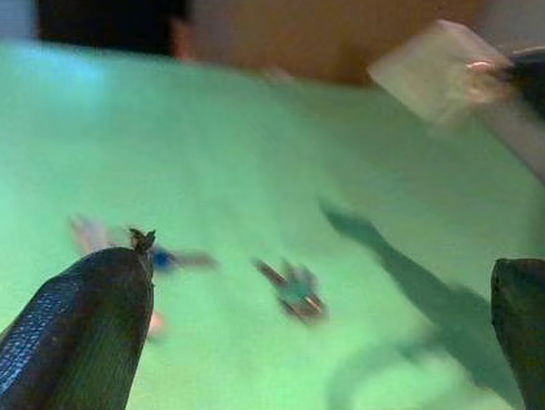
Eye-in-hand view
Depth-wise, of the surface at (317, 290) and the surface at (177, 171), the nearer is the surface at (317, 290).
From where the picture was taken, the surface at (141, 20) is about 914 millimetres away.
The estimated depth of the surface at (340, 208) from the camera is 431 millimetres.
The 3D distance between the surface at (385, 260) and the surface at (177, 171) comes to 177 millimetres.
The surface at (18, 273) appears at a camera distance of 301 millimetres.
From the lens, the surface at (233, 280) is about 335 millimetres away.
Relative to the camera, the surface at (385, 260) sits at a depth of 391 millimetres.
